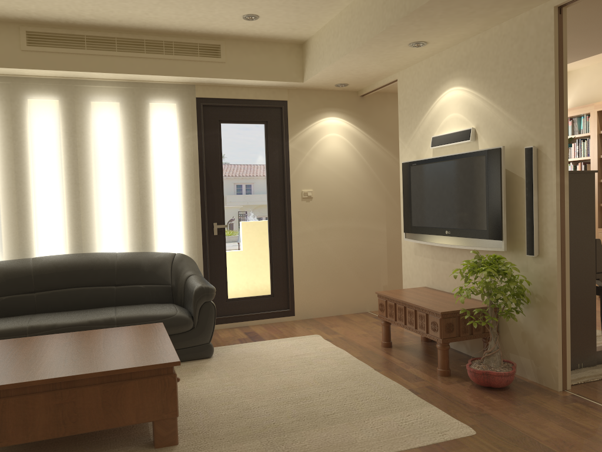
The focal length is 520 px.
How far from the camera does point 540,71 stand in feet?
11.6

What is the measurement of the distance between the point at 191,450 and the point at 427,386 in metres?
1.72

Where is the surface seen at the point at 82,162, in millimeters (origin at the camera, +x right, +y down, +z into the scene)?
(-2130, -616, 5085)

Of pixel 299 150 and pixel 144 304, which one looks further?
pixel 299 150

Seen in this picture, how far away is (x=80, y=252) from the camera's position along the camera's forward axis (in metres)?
5.10

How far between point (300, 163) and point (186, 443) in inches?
141

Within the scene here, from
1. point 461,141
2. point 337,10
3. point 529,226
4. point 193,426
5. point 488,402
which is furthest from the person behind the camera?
point 337,10

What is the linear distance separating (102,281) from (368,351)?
2.49m

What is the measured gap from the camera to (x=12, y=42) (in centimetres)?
460

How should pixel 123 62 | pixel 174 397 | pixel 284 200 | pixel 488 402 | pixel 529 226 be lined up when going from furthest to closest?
pixel 284 200 → pixel 123 62 → pixel 529 226 → pixel 488 402 → pixel 174 397

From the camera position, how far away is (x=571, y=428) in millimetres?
2965

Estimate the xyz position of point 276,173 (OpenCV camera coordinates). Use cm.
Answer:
(-28, -59, 580)

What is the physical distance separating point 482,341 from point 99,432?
9.54ft

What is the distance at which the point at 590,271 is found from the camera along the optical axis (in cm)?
391

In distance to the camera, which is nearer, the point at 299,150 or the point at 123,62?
the point at 123,62

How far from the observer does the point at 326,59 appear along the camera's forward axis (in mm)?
4941

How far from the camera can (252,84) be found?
554 centimetres

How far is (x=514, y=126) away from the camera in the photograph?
12.4 feet

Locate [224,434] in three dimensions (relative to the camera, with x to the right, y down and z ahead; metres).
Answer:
(-0.45, 1.21, 3.04)

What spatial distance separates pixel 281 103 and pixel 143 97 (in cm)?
146

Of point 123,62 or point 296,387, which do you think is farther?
point 123,62

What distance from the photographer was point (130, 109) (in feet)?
17.1

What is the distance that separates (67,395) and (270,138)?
368 cm
